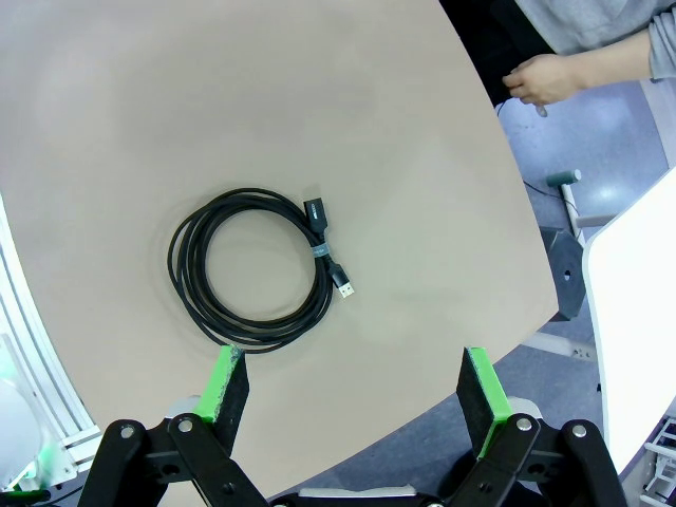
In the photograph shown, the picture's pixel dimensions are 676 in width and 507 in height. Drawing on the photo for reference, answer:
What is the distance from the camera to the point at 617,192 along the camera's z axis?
181.7 centimetres

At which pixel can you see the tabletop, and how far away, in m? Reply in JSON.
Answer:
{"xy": [212, 106], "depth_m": 0.357}

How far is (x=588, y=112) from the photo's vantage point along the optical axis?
1.762 metres

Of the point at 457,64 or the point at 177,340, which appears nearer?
the point at 177,340

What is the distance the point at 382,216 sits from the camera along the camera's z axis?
41.3 centimetres

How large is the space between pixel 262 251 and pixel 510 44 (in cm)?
57.5

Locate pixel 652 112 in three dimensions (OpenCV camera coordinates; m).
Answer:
(2.397, -1.142, 2.052)

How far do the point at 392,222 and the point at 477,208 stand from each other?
0.121m

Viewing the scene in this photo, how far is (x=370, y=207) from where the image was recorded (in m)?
0.408

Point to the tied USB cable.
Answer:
(259,269)

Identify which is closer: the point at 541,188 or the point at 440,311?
the point at 440,311

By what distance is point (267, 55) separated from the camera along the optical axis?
37.4cm

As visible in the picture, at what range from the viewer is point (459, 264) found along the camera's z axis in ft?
1.453

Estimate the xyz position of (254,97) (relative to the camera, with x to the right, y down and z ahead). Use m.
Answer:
(-0.089, -0.172, 0.370)

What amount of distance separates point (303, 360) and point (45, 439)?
0.421m

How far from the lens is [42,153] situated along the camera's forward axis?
0.302 metres

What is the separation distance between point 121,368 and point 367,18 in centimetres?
48.6

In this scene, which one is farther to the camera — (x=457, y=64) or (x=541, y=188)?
(x=541, y=188)

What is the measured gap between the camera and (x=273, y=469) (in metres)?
0.373
